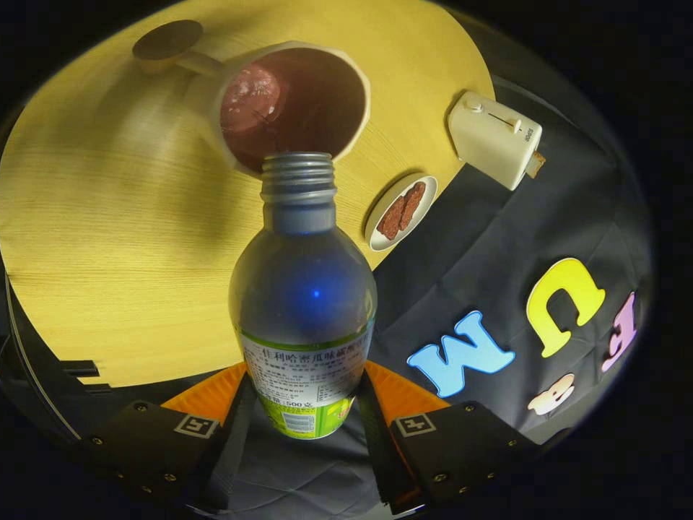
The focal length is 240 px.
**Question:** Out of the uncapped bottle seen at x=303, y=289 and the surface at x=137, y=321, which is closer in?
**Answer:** The uncapped bottle seen at x=303, y=289, by the look of it.

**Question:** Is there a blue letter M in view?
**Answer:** Yes, a blue letter M is lying on the dark cloth.

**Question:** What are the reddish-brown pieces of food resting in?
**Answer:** They are in a small white oval dish.

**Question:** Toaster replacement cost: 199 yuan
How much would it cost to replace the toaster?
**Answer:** Replacing the toaster would cost 199 yuan.

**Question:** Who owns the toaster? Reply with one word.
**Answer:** Unknown

